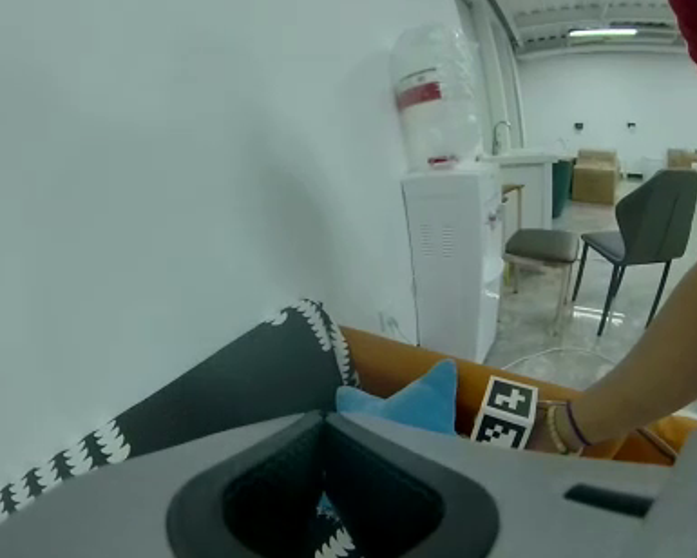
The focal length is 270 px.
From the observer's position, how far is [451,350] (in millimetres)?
1116

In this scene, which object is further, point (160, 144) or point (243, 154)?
point (243, 154)

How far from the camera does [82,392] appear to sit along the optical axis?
29.4 cm

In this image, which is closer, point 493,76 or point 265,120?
point 265,120

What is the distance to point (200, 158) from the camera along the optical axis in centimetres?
41.1

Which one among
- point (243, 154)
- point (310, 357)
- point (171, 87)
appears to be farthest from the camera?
point (310, 357)

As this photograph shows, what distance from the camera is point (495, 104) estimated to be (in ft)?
8.870

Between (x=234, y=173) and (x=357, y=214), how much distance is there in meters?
0.384

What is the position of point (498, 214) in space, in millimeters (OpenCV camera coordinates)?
(562, -237, 957)

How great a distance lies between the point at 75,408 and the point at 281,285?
0.459m

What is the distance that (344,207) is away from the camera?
28.43 inches

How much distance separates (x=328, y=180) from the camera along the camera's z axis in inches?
26.09

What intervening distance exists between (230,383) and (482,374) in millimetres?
466

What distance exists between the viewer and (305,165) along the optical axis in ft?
1.962

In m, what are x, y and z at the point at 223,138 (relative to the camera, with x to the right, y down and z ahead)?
(-0.225, -0.261, 0.438)

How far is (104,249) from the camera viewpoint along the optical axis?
0.313m

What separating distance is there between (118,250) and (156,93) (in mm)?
268

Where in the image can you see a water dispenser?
(446, 241)
